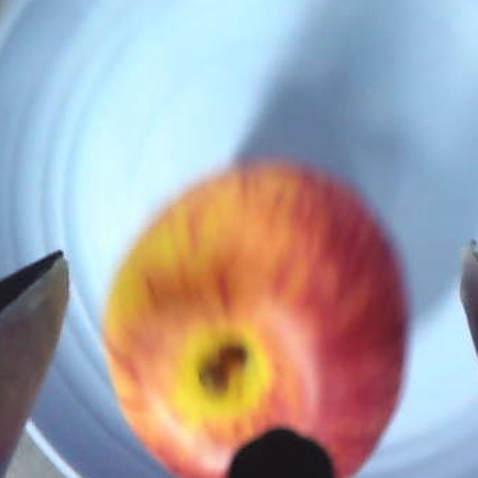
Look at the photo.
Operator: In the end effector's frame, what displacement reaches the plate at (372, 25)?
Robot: Right by 29mm, up by 40mm, forward by 64mm
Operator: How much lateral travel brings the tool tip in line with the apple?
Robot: Left by 2mm
